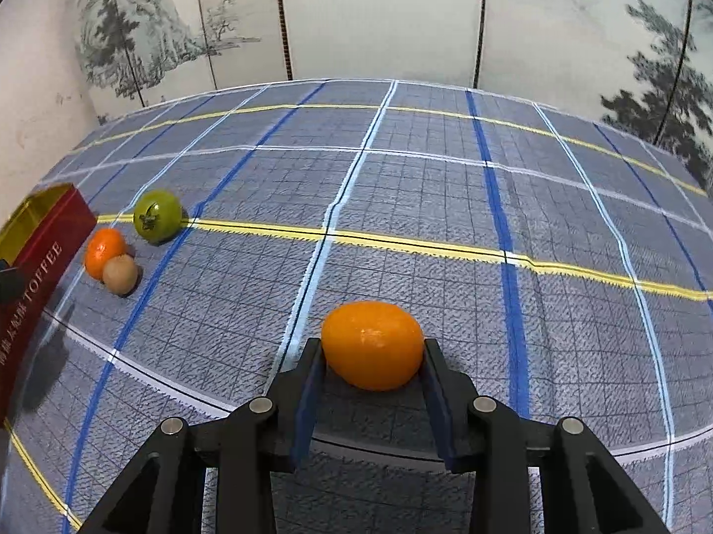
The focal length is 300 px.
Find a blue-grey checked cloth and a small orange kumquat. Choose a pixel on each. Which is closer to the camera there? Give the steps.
Blue-grey checked cloth: at (423, 210), depth ≈ 19.0 cm
Small orange kumquat: at (373, 345), depth ≈ 9.9 cm
Comparison: 9.9 < 19.0
Closer to the camera: small orange kumquat
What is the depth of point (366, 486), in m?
0.092
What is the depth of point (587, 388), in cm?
10.9
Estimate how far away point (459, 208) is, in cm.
19.0
